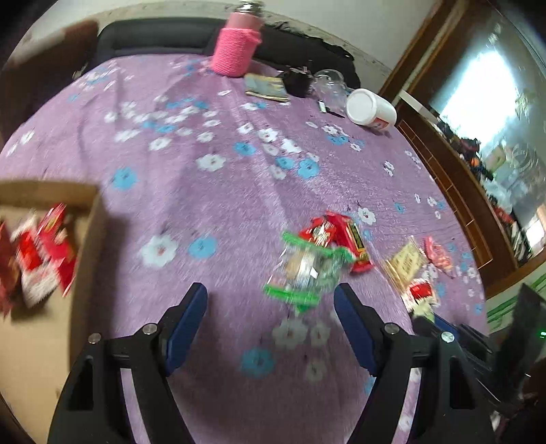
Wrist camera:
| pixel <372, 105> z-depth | 34.2 cm |
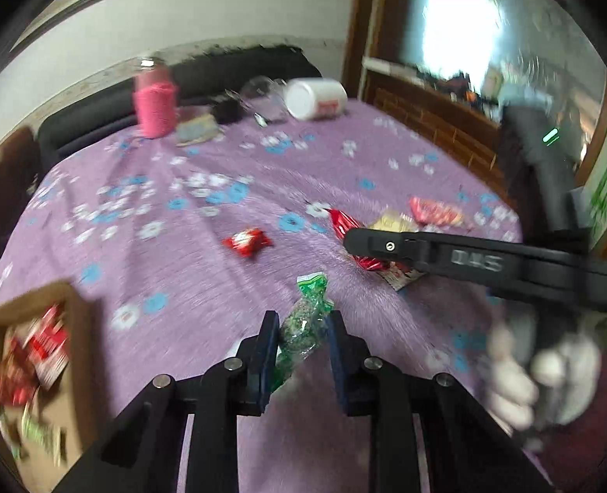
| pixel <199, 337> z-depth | 15.4 cm |
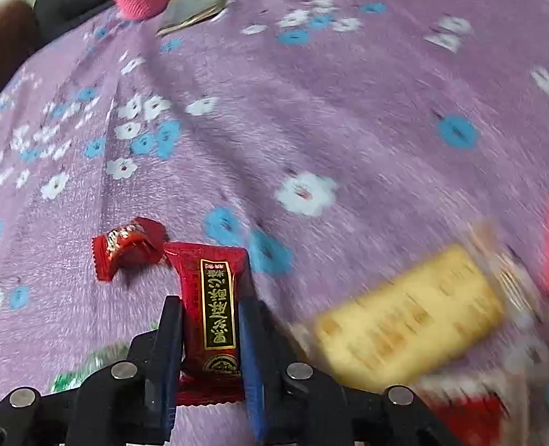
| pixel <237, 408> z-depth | 11.1 cm |
